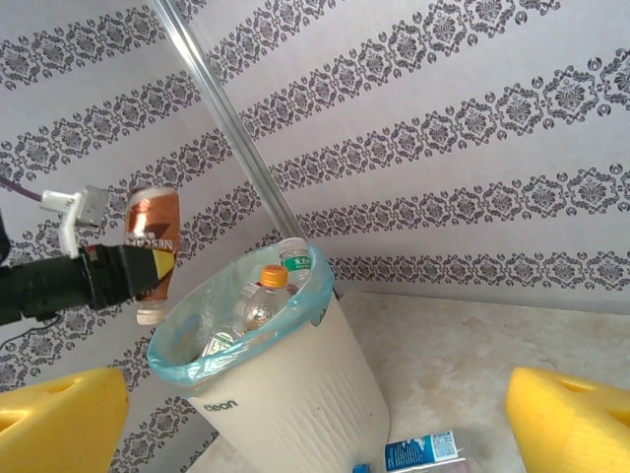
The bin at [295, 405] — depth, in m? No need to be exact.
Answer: about 0.46 m
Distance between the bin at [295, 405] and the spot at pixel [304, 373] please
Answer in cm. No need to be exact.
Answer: about 4 cm
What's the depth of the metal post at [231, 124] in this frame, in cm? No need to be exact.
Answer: about 87 cm
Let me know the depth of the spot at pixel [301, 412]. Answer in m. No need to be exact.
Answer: about 0.47 m
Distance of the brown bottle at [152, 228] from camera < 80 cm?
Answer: yep
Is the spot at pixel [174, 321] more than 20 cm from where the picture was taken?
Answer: yep
